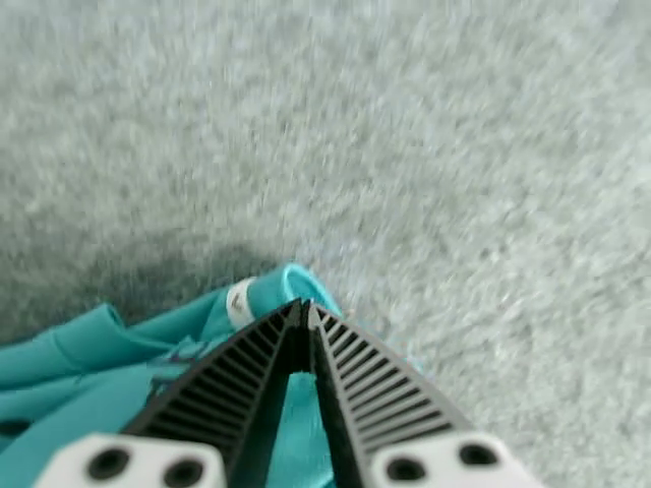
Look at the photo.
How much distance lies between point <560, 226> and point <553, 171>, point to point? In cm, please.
2.2
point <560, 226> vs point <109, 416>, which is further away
point <560, 226>
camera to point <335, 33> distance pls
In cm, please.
17.9
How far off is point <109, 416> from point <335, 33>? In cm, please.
15.5
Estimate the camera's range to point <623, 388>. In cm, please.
18.1
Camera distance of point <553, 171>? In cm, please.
18.3
